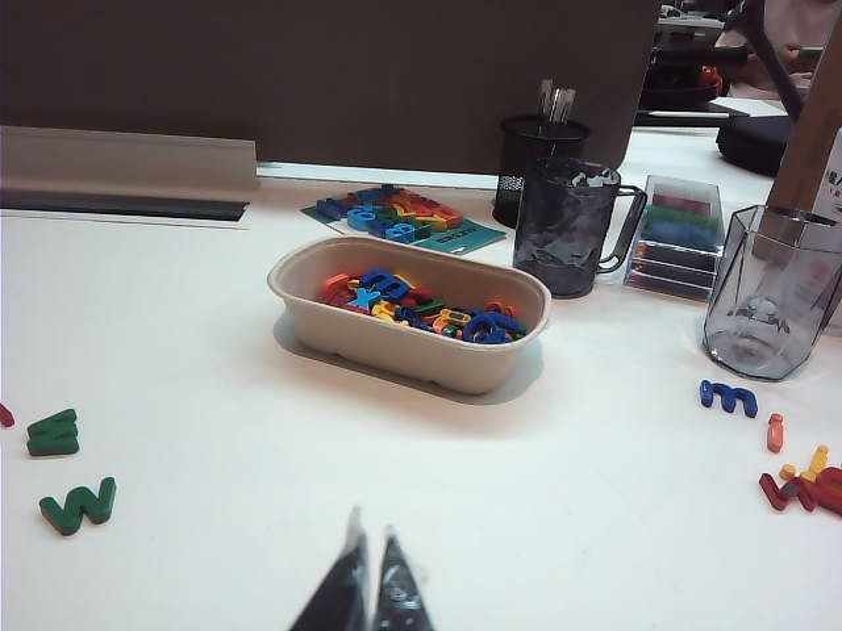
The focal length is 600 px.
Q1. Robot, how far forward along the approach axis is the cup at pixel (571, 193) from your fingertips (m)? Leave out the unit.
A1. 0.377

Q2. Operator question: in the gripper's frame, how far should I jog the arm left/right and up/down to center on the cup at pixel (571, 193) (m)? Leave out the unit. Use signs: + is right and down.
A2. [+0.110, +0.079]

